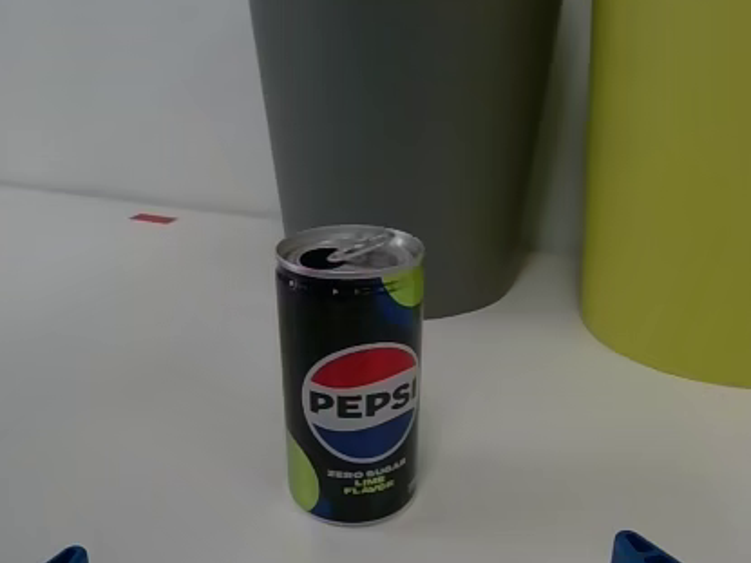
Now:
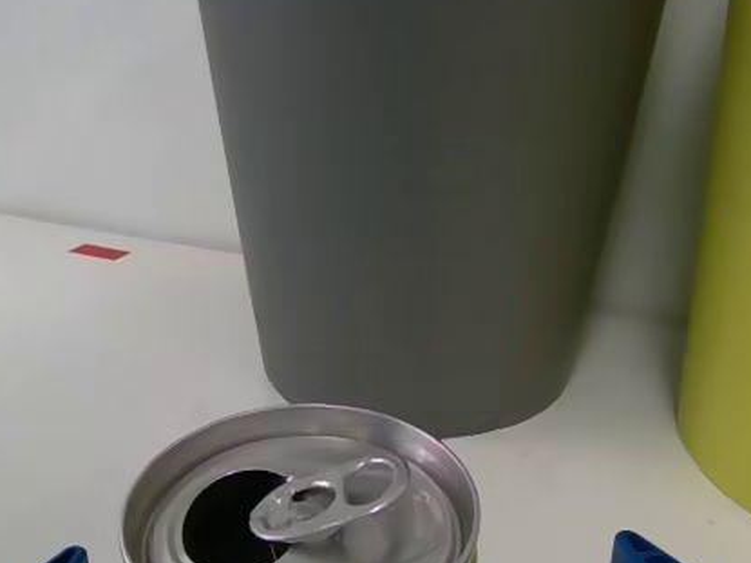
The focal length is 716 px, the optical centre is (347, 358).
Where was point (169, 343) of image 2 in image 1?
[221, 273]
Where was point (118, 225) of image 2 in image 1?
[164, 200]
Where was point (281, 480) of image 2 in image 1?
[338, 249]
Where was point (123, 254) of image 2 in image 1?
[173, 219]
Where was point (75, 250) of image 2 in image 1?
[134, 217]
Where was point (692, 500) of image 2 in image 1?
[580, 348]
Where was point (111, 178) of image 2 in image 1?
[159, 162]
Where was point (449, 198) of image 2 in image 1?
[419, 153]
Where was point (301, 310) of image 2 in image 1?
hidden
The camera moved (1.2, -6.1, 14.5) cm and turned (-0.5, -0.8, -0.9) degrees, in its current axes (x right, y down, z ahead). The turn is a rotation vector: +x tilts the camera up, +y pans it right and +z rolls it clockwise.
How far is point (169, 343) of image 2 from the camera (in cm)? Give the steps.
In image 1: (221, 273)
Lens distortion: small
Corrected for the turn = (221, 273) rotated by (0.5, 0.8, 0.9) degrees = (233, 265)
Disparity in y = 265 - 343 = -78 px
Pixels from centre = 265 - 358 = -93 px
Depth = (focal length * move down - pixels from centre * move ahead) / disparity = (716 * (-6.1) - (-93) * 14.5) / (-78) = (-4367.6 - (-1348.5)) / (-78) = -3019.1 / (-78) = 38.7 cm
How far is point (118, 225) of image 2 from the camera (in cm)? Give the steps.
In image 1: (164, 200)
Lens distortion: small
Corrected for the turn = (164, 200) rotated by (0.5, 0.8, 0.9) degrees = (177, 191)
Disparity in x = 177 - 118 = 59 px
Pixels from centre = 177 - 347 = -170 px
Depth = (focal length * move right - pixels from centre * move ahead) / disparity = (716 * 1.2 - (-170) * 14.5) / 59 = (859.2 - (-2465)) / 59 = 3324.2 / 59 = 56.3 cm
